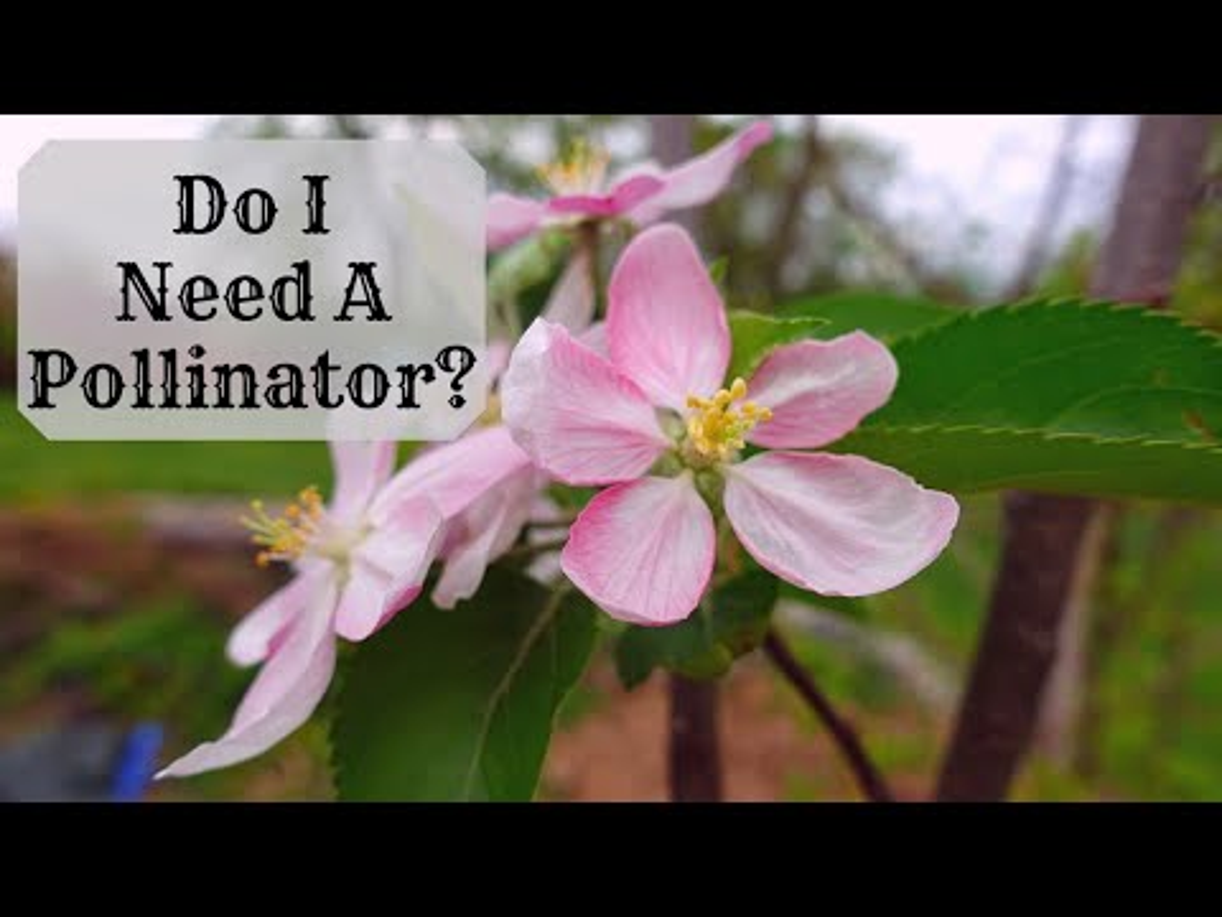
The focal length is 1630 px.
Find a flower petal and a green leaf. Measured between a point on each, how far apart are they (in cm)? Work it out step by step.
Flower petal: at (836, 520), depth ≈ 15.5 cm
Green leaf: at (462, 696), depth ≈ 16.9 cm
Offset across the image ≈ 4.1 cm
Depth offset = 16.9 − 15.5 = 1.4 cm
Straight-line distance = √(offset across the image² + depth offset²) = √(4.1² + 1.4²) = 4.3 cm
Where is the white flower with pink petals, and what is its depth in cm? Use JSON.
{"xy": [701, 447], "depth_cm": 16.1}
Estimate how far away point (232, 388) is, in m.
0.21
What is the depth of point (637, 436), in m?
0.16
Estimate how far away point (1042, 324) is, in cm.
16.3
